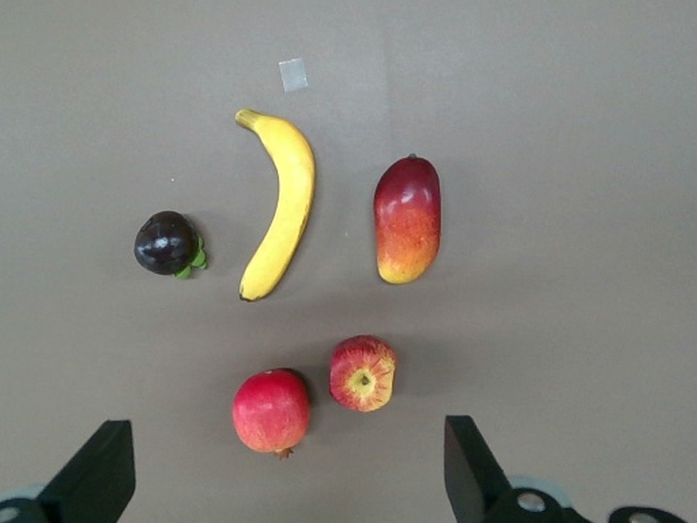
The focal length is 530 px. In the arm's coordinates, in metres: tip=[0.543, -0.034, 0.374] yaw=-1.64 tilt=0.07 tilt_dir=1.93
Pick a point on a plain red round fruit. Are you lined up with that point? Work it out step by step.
Plain red round fruit: pixel (271, 402)
Spot straight below the gripper: (339, 247)
Error right in the image: about -0.066 m
Error up in the image: about -0.139 m
Image right, in the arm's axes = (cos(yaw), sin(yaw)) = (cos(-1.64), sin(-1.64)) = (-0.069, -0.998)
Image up, in the arm's axes = (-sin(yaw), cos(yaw)) = (0.998, -0.069)
Move = error right * image right + error up * image up = -0.066 * (-0.069, -0.998) + (-0.139) * (0.998, -0.069) = (-0.134, 0.075) m
New position = tip + move = (0.543, -0.034) + (-0.134, 0.075) = (0.409, 0.041) m
Distance to move = sqrt((-0.134)^2 + 0.075^2) = 0.154 m
Lined up (within 0.02 m)? 0.154 >= 0.02, so no
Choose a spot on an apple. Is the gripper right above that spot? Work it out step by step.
Apple: pixel (365, 360)
Spot straight below the gripper: (339, 247)
Error right in the image: about 0.025 m
Error up in the image: about -0.098 m
Image right, in the arm's axes = (cos(yaw), sin(yaw)) = (cos(-1.64), sin(-1.64)) = (-0.069, -0.998)
Image up, in the arm's axes = (-sin(yaw), cos(yaw)) = (0.998, -0.069)
Move = error right * image right + error up * image up = 0.025 * (-0.069, -0.998) + (-0.098) * (0.998, -0.069) = (-0.100, -0.018) m
New position = tip + move = (0.543, -0.034) + (-0.100, -0.018) = (0.443, -0.052) m
Distance to move = sqrt((-0.100)^2 + (-0.018)^2) = 0.102 m
Lined up (within 0.02 m)? 0.102 >= 0.02, so no
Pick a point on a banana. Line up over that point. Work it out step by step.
Banana: pixel (286, 146)
Spot straight below the gripper: (339, 247)
Error right in the image: about -0.047 m
Error up in the image: about 0.103 m
Image right, in the arm's axes = (cos(yaw), sin(yaw)) = (cos(-1.64), sin(-1.64)) = (-0.069, -0.998)
Image up, in the arm's axes = (-sin(yaw), cos(yaw)) = (0.998, -0.069)
Move = error right * image right + error up * image up = -0.047 * (-0.069, -0.998) + 0.103 * (0.998, -0.069) = (0.106, 0.040) m
New position = tip + move = (0.543, -0.034) + (0.106, 0.040) = (0.649, 0.006) m
Distance to move = sqrt(0.106^2 + 0.040^2) = 0.113 m
Lined up to begin with (within 0.02 m)? 0.113 >= 0.02, so no
